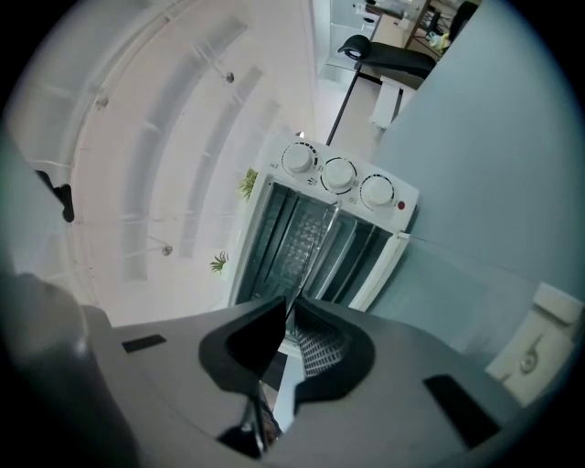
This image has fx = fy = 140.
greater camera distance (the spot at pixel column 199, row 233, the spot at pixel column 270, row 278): The spot at pixel column 199, row 233.
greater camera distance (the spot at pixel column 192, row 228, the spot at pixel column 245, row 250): The spot at pixel column 192, row 228.
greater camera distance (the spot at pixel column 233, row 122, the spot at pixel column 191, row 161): The spot at pixel column 233, row 122.
